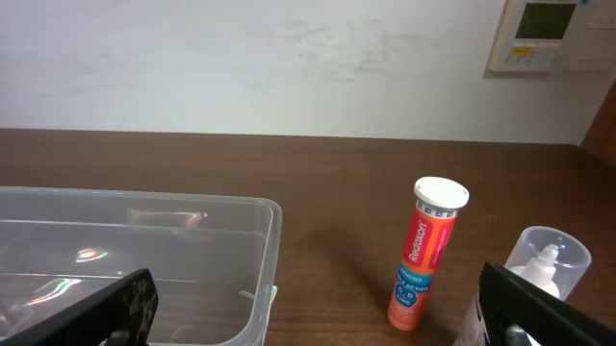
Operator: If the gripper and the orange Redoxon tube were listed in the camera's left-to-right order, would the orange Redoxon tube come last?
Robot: yes
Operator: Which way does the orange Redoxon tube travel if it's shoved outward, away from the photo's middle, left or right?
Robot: right
